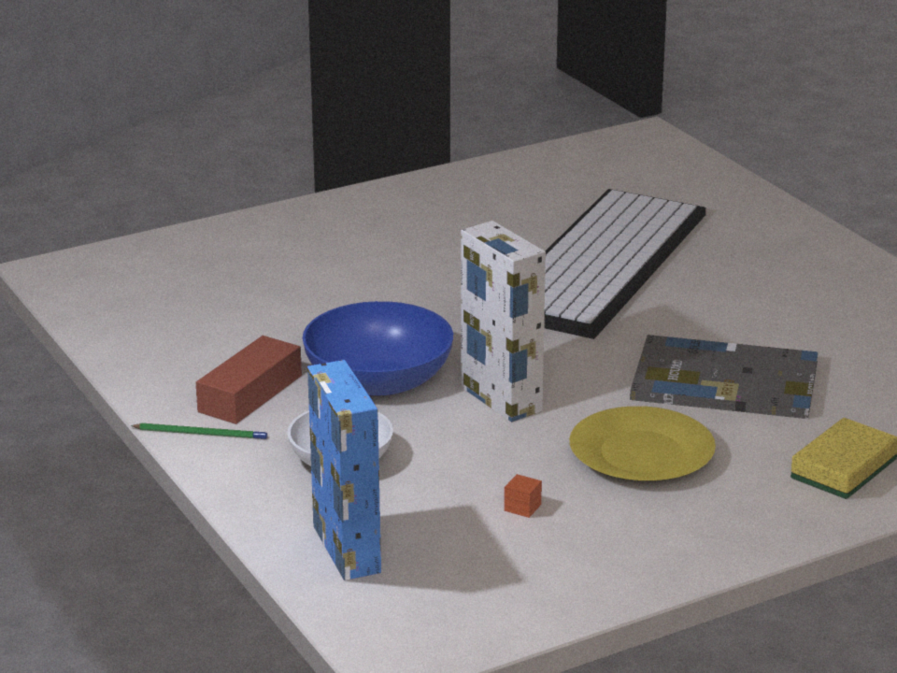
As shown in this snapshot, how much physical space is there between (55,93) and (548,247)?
265.9cm

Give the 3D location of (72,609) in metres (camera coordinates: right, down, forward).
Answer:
(-0.596, 0.433, 3.466)

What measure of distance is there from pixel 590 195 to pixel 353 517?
2.919 ft

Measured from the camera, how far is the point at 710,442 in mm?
2180

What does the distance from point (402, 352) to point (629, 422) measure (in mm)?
279

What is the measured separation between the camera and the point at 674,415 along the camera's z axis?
222.9 cm

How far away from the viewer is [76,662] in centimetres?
334.4

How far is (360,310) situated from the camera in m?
2.371

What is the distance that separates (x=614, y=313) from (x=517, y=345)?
0.880ft

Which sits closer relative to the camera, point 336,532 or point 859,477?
point 336,532

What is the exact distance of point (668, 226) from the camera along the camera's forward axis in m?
2.622

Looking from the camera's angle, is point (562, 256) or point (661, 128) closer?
point (562, 256)

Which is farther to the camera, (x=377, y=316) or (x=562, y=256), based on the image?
(x=562, y=256)

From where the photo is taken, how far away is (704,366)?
232.4 cm

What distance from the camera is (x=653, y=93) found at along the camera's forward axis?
525.2cm

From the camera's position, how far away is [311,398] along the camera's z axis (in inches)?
78.54

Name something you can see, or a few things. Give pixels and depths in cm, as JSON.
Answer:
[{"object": "box", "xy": [502, 320], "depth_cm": 220.5}]

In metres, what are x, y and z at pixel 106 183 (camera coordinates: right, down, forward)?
(-0.773, -0.345, 4.935)
